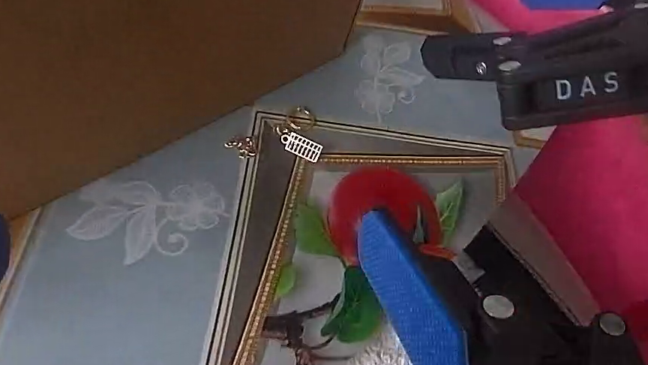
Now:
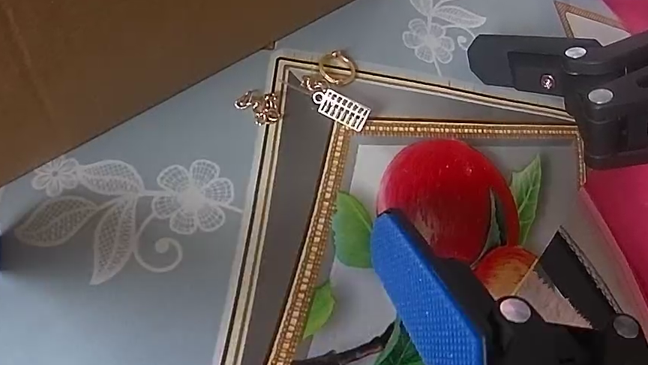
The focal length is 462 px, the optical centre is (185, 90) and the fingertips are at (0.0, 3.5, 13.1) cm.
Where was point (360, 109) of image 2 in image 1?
[316, 146]
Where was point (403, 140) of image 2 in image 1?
[349, 168]
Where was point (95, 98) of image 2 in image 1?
[129, 136]
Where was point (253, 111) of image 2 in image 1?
[238, 149]
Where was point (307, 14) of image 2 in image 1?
[279, 79]
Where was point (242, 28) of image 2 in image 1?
[230, 90]
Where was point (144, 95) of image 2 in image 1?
[161, 136]
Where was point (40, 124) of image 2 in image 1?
[86, 157]
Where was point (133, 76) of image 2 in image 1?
[155, 122]
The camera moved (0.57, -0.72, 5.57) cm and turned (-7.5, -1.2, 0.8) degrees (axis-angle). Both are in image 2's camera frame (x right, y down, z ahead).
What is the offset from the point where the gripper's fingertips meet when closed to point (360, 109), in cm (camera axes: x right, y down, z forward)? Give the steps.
Same point in image 1: (316, 146)
Lens distortion: too large to triangulate
Depth: about 13.6 cm
Right of the camera: about 5.4 cm
Down from the camera: about 0.6 cm
Offset = (right, down, depth) - fingertips = (5.4, 0.6, 13.6) - (0.0, 3.5, 13.1) = (5.4, -2.9, 0.5) cm
Between the fingers? no
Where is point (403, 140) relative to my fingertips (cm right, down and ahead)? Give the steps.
Same point in image 1: (349, 168)
Lens distortion: too large to triangulate
Depth: about 13.0 cm
Right of the camera: about 6.7 cm
Down from the camera: about 1.5 cm
Offset = (right, down, depth) - fingertips = (6.7, 1.5, 13.0) - (0.0, 3.5, 13.1) = (6.7, -2.0, -0.1) cm
Between the fingers? no
